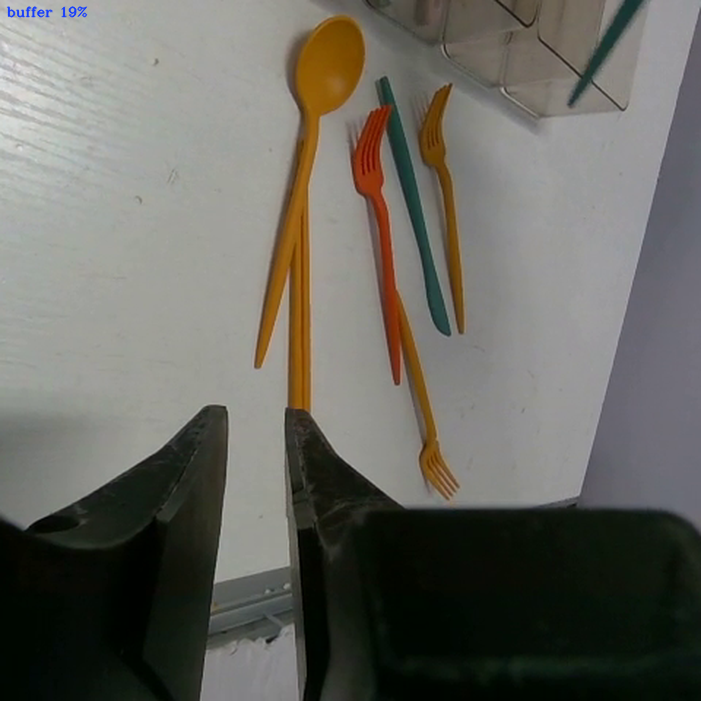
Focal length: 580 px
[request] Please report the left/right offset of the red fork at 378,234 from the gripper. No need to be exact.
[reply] 7 centimeters right.
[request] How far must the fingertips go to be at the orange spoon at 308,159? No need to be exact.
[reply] About 18 centimeters.
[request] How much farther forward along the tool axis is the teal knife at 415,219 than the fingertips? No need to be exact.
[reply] About 22 centimeters.
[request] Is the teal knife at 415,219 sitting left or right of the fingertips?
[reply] Right.
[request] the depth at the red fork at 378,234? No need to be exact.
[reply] About 34 centimeters.
